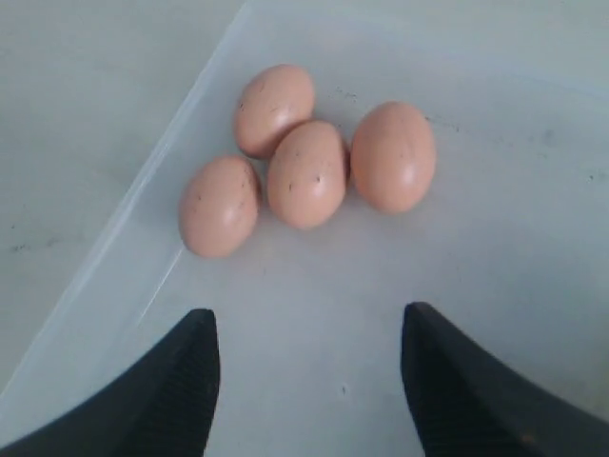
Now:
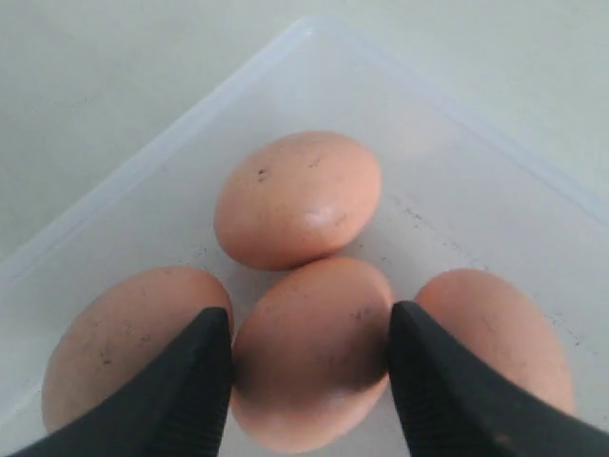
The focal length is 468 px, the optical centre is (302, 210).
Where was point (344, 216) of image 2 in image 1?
[294, 112]
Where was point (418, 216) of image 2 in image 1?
[353, 106]
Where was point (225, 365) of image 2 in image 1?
on the gripper
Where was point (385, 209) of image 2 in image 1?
[333, 109]
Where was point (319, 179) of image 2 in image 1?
[273, 97]
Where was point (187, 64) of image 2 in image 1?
[195, 70]
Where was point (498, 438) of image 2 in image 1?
on the gripper
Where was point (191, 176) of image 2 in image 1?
[217, 132]
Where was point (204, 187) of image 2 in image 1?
[226, 135]
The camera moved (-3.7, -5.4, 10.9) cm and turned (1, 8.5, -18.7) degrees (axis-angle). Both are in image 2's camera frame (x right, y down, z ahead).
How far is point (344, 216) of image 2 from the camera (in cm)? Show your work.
Match in image 1: (294, 112)
Lens distortion: small
With the camera's turn undone = (294, 112) rotated by (-1, -8.5, 18.7) degrees = (256, 111)
Parallax in y = 111 - 216 = -105 px
Pixels from centre = 111 - 210 = -99 px
Depth = (focal length · move down - pixels from centre · move ahead) / parallax = (468 · (-5.4) - (-99) · 10.9) / (-105) = (-2527.2 - (-1079.1)) / (-105) = -1448.1 / (-105) = 13.8 cm
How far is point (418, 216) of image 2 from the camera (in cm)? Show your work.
Match in image 1: (353, 106)
Lens distortion: small
With the camera's turn undone = (353, 106) rotated by (-1, -8.5, 18.7) degrees = (313, 126)
Parallax in x = 313 - 418 = -105 px
Pixels from centre = 313 - 302 = 11 px
Depth = (focal length · move right - pixels from centre · move ahead) / parallax = (468 · (-3.7) - 11 · 10.9) / (-105) = (-1731.6 - 119.9) / (-105) = -1851.5 / (-105) = 17.6 cm
